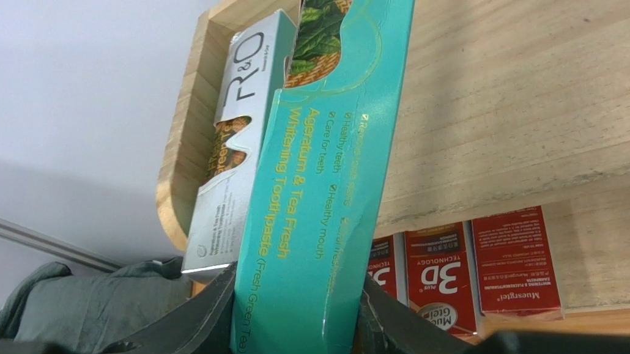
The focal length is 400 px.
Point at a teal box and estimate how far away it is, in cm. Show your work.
Position in the image: (334, 114)
Endpoints: (254, 184), (378, 207)
Size in the image = √((378 - 254)² + (207 - 184)²) = 126 px
Real size ≈ 3.5 cm
Depth = focal length · real size / size in the image = 400 · 3.5 / 126 = 11.1 cm
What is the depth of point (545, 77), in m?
0.189
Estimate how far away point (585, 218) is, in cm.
34.4
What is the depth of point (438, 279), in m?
0.356
